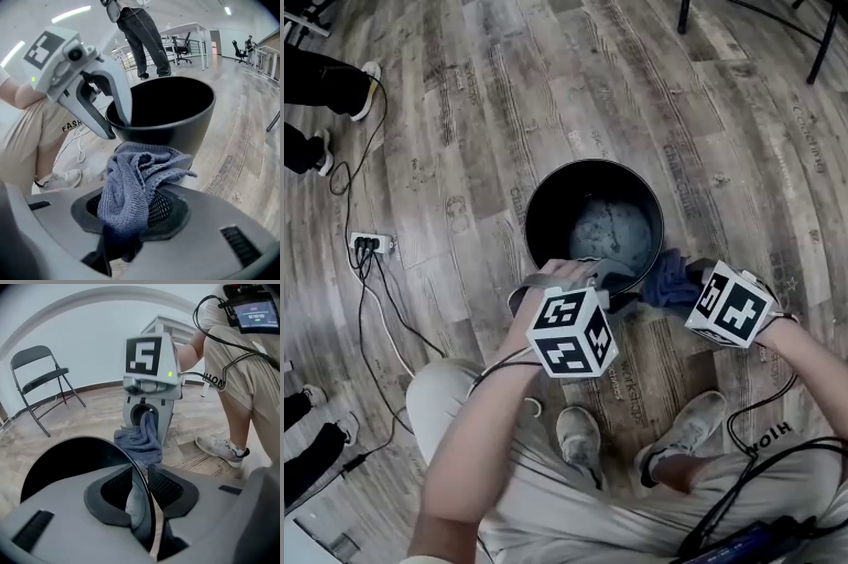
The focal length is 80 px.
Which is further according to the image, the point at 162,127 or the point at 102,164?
the point at 102,164

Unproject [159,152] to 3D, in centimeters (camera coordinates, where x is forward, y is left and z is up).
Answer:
(10.0, -2.4, -1.5)

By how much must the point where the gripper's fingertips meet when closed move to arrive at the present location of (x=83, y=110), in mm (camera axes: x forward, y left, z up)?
(-15, 56, 91)

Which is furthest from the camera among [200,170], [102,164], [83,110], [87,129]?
[87,129]

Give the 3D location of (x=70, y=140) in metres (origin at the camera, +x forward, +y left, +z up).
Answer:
(0.686, 0.718, -0.006)

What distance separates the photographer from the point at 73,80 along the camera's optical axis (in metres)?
0.078

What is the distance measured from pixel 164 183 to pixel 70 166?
0.664 metres

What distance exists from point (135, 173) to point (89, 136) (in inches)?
25.92

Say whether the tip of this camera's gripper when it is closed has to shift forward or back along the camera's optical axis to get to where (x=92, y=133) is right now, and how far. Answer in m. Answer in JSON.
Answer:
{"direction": "forward", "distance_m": 0.508}

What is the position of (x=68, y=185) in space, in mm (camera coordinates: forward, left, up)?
(325, 380, -256)

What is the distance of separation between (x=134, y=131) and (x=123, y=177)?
5.0 centimetres

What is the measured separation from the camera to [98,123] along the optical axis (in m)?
0.098

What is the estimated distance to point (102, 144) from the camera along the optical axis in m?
0.493

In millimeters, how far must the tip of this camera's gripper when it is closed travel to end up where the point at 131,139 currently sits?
52

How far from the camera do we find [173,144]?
4.20 inches

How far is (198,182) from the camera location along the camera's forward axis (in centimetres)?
23.6

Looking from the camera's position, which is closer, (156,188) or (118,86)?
(156,188)

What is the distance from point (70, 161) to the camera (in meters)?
0.492

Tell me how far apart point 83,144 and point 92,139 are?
10.8cm

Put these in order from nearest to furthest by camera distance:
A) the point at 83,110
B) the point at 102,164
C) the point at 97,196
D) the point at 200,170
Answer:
the point at 97,196 < the point at 83,110 < the point at 200,170 < the point at 102,164

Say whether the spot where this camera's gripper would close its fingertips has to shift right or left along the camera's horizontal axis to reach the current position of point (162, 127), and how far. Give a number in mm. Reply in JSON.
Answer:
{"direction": "right", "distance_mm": 40}

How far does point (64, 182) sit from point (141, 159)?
505 millimetres

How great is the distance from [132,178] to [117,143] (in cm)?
40.7

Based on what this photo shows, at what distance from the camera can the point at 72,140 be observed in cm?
66.6

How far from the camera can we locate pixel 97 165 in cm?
40.2

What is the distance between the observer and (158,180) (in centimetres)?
7.5

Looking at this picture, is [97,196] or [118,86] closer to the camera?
[97,196]
